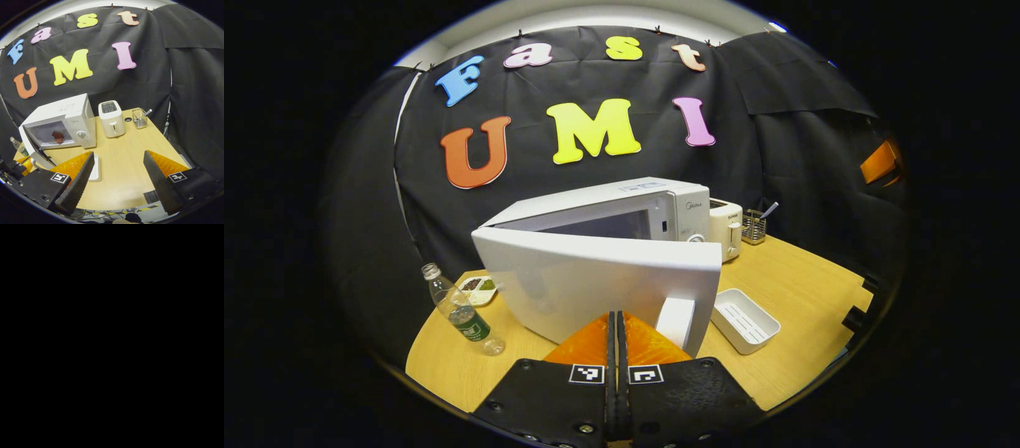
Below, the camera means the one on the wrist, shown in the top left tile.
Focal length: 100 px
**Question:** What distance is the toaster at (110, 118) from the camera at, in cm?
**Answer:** 51.4 cm.

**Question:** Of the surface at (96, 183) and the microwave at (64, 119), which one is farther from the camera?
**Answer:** The microwave at (64, 119) is the farther one.

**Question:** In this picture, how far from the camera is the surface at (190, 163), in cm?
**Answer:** Looks like 74.9 cm.

